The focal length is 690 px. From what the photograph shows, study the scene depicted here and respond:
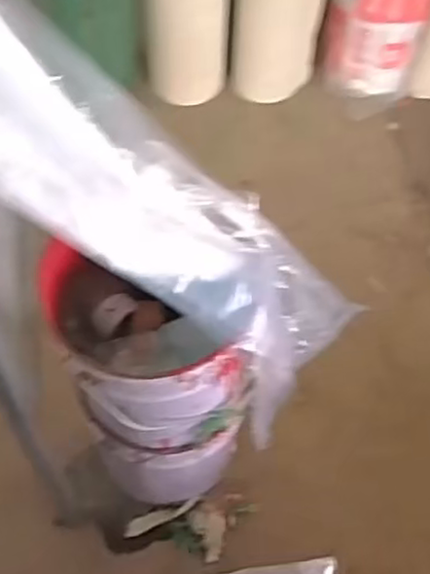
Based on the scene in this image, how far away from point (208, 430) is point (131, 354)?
6.44 inches

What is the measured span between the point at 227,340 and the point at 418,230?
45.18 inches

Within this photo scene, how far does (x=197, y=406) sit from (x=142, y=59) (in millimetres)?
1218

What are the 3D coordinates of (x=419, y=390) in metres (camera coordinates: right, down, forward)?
(0.484, 0.242, 1.618)

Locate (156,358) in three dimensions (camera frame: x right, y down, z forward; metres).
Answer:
(-0.089, 0.107, 1.060)

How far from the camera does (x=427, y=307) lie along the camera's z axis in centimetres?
162.8

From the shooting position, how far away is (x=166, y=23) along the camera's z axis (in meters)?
1.803

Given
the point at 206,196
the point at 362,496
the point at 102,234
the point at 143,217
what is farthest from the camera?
the point at 362,496

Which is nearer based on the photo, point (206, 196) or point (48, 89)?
point (48, 89)

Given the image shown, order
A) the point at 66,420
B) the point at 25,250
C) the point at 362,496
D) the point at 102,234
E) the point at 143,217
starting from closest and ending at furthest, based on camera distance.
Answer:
the point at 102,234, the point at 143,217, the point at 25,250, the point at 66,420, the point at 362,496

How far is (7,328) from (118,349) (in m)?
0.161

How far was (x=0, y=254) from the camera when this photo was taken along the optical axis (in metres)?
1.039

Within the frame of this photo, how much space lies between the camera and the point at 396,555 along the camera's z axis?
5.300ft

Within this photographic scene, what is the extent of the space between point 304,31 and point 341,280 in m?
0.700

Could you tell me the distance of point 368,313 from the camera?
1728 millimetres

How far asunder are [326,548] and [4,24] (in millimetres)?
1424

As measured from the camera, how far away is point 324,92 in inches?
78.83

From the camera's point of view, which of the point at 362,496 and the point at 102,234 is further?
the point at 362,496

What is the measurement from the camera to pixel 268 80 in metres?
1.972

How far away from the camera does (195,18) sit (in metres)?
1.801

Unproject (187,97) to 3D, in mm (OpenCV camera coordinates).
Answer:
(-81, -563, 2006)

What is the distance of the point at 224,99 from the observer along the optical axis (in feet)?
6.635

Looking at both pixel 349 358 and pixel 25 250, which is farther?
pixel 349 358
